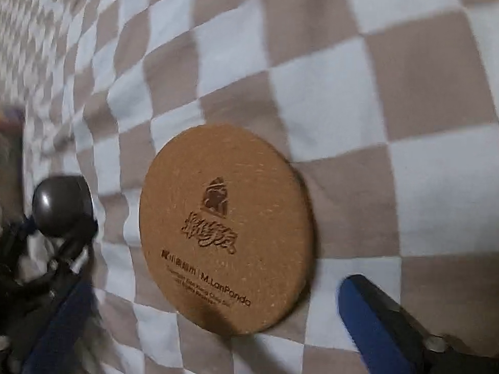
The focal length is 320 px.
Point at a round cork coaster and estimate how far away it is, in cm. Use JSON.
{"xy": [226, 227], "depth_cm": 12.7}
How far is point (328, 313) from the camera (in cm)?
10.5
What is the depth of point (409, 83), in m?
0.082
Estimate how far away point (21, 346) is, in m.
0.066
